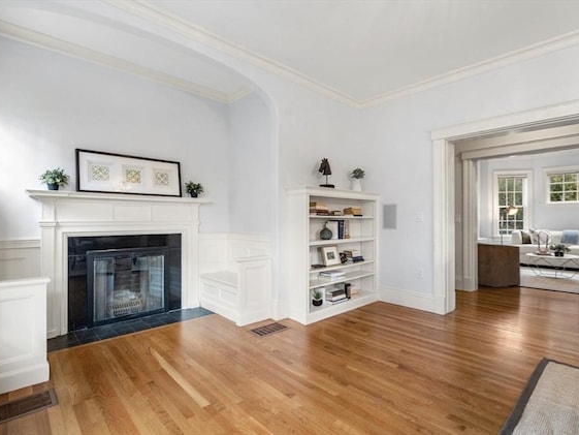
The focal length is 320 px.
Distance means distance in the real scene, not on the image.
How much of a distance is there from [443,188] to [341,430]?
9.67 feet

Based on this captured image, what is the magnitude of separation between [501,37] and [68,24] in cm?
394

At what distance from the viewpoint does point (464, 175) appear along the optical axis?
5140 millimetres

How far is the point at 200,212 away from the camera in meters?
4.23

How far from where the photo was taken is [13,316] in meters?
2.22

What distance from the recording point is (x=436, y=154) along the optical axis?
377 cm

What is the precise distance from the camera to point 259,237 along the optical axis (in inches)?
153

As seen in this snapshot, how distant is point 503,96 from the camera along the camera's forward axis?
328cm

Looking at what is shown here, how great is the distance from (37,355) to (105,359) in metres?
0.48

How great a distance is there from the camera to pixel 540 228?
802 cm

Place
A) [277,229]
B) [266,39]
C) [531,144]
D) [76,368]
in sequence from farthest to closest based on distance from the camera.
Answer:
[531,144], [277,229], [266,39], [76,368]

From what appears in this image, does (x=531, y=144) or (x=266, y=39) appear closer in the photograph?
(x=266, y=39)

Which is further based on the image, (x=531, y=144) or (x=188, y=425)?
(x=531, y=144)

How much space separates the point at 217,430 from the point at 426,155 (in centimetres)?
356

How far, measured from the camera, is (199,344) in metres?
2.91

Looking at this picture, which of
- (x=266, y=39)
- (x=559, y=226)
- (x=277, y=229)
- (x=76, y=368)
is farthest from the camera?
(x=559, y=226)

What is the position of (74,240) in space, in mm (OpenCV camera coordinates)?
(-2168, 230, 3294)

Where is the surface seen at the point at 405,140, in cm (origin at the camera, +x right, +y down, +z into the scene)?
(151, -101, 410)

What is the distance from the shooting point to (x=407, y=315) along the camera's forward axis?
3.67 m

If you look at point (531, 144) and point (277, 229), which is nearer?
point (277, 229)

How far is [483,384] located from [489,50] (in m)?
3.03

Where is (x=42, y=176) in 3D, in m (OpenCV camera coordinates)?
(-2.33, -0.39, 3.09)

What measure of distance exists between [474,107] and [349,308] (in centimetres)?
272
